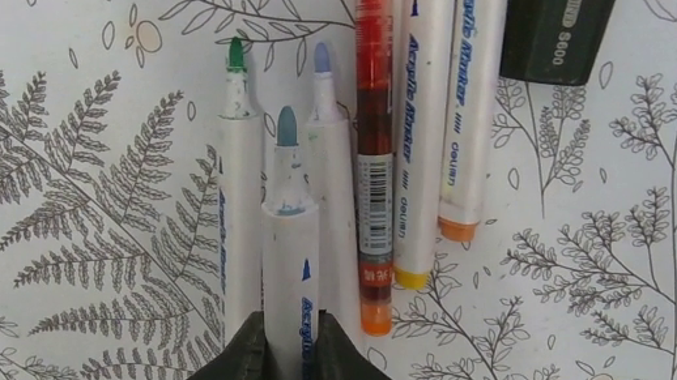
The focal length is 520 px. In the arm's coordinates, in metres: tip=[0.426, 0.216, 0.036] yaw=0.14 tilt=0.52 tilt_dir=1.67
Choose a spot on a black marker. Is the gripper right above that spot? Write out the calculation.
Black marker: pixel (566, 3)
Going straight down, the gripper lands at: (293, 322)
Gap right in the image ≈ 0.067 m
Gap up in the image ≈ 0.084 m
Image right, in the arm's axes = (cos(yaw), sin(yaw)) = (cos(0.14), sin(0.14)) = (0.990, 0.140)
Image up, in the arm's axes = (-sin(yaw), cos(yaw)) = (-0.140, 0.990)
Move = gap right × image right + gap up × image up = 0.067 × (0.990, 0.140) + 0.084 × (-0.140, 0.990) = (0.055, 0.093) m
New position = tip + move = (0.426, 0.216) + (0.055, 0.093) = (0.481, 0.309) m
Distance to move = √(0.055² + 0.093²) = 0.108 m
Lined up (within 0.02 m)? 0.108 ≥ 0.02, so no
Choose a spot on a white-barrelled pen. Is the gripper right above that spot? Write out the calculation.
White-barrelled pen: pixel (296, 264)
Going straight down, the gripper lands at: (293, 322)
Gap right in the image ≈ 0.000 m
Gap up in the image ≈ 0.029 m
Image right, in the arm's axes = (cos(yaw), sin(yaw)) = (cos(0.14), sin(0.14)) = (0.990, 0.140)
Image up, in the arm's axes = (-sin(yaw), cos(yaw)) = (-0.140, 0.990)
Move = gap right × image right + gap up × image up = 0.000 × (0.990, 0.140) + 0.029 × (-0.140, 0.990) = (-0.004, 0.029) m
New position = tip + move = (0.426, 0.216) + (-0.004, 0.029) = (0.422, 0.245) m
Distance to move = √((-0.004)² + 0.029²) = 0.029 m
Lined up (within 0.02 m)? 0.029 ≥ 0.02, so no
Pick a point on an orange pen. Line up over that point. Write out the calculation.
Orange pen: pixel (374, 133)
Going straight down, the gripper lands at: (293, 322)
Gap right in the image ≈ 0.023 m
Gap up in the image ≈ 0.052 m
Image right, in the arm's axes = (cos(yaw), sin(yaw)) = (cos(0.14), sin(0.14)) = (0.990, 0.140)
Image up, in the arm's axes = (-sin(yaw), cos(yaw)) = (-0.140, 0.990)
Move = gap right × image right + gap up × image up = 0.023 × (0.990, 0.140) + 0.052 × (-0.140, 0.990) = (0.015, 0.055) m
New position = tip + move = (0.426, 0.216) + (0.015, 0.055) = (0.441, 0.271) m
Distance to move = √(0.015² + 0.055²) = 0.057 m
Already lined up (within 0.02 m)? 0.057 ≥ 0.02, so no
